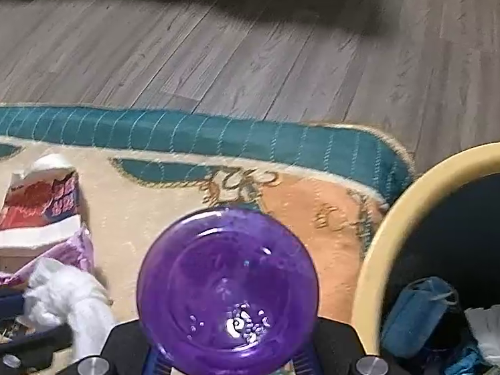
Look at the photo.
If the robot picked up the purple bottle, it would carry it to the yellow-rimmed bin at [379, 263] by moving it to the right in the frame.
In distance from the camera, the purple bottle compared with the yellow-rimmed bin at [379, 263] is closer.
